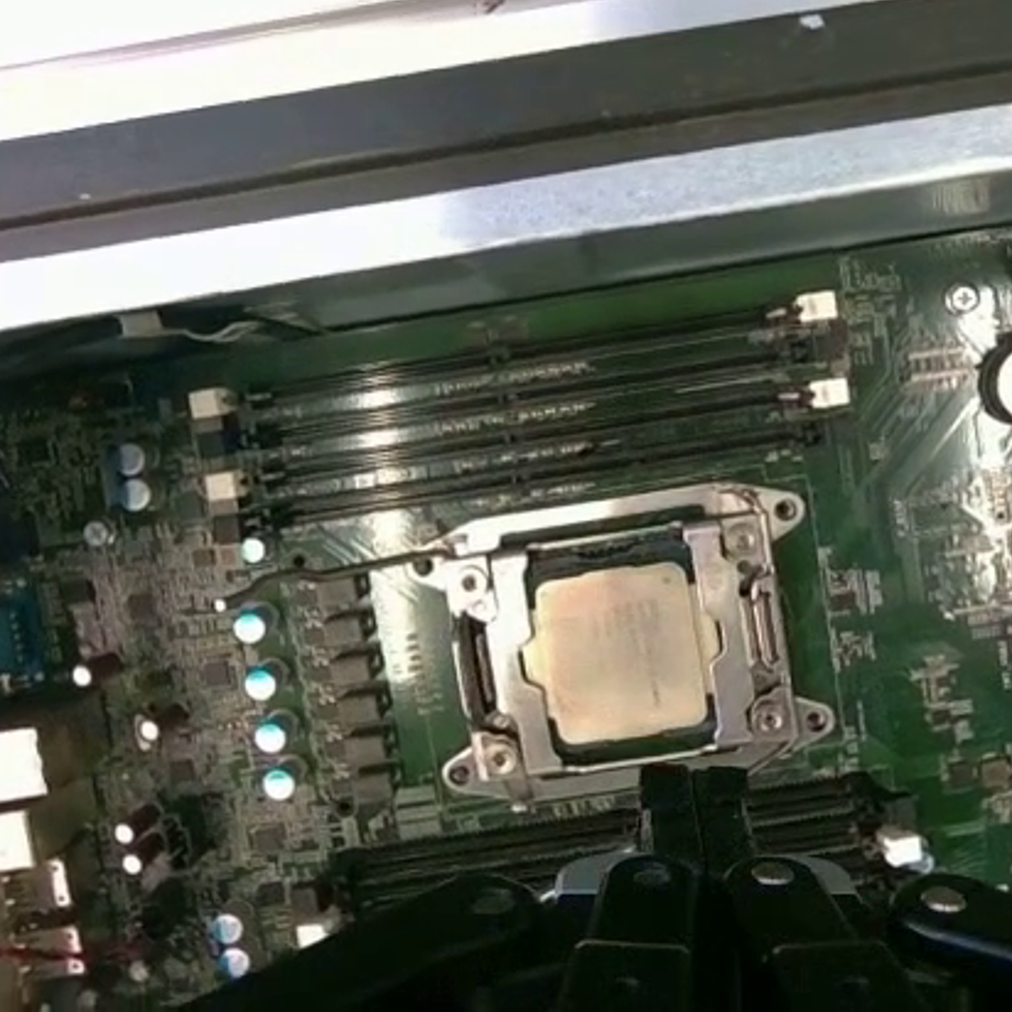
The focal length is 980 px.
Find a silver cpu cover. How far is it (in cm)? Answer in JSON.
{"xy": [620, 642], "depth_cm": 24.4}
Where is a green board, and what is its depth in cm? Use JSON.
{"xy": [964, 531], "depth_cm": 25.1}
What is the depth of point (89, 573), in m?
0.252
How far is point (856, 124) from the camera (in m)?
0.099
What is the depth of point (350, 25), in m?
0.270
